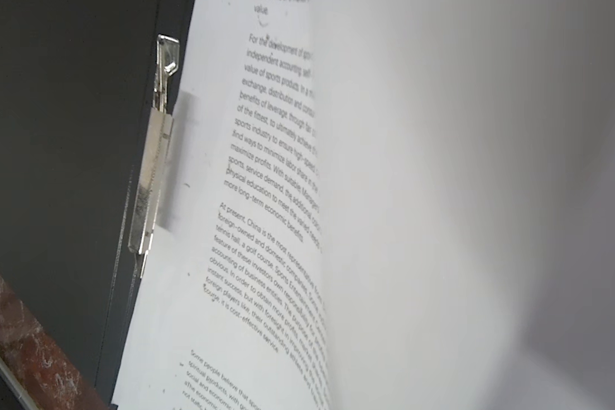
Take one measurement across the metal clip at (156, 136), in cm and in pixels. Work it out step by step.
Physical span ≈ 11.3 cm
Opposite edges: (141, 254), (170, 37)
Span in pixels = √((170 − 141)² + (254 − 37)²) = 219 px
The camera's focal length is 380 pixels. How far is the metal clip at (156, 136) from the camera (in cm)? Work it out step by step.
Depth = focal length × physical span ÷ span in pixels = 380 × 11.3 ÷ 219 = 19.6 cm
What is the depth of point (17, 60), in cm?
28.8
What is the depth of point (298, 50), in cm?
15.8
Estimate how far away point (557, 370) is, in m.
0.122
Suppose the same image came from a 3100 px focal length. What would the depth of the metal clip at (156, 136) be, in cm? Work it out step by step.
Depth = focal length × physical span ÷ span in pixels = 3100 × 11.3 ÷ 219 = 160.0 cm
